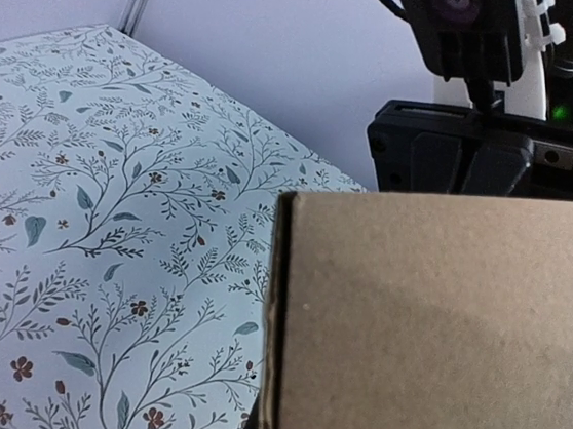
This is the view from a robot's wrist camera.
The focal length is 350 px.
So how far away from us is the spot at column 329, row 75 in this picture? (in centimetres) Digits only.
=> 59.9
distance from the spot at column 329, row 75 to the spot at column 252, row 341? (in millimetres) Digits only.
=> 490
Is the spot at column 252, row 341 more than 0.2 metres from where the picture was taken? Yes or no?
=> Yes
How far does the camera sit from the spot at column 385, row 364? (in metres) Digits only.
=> 0.046
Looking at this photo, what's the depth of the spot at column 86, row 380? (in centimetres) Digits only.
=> 19.1
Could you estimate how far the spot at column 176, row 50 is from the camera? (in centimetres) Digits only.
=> 66.0
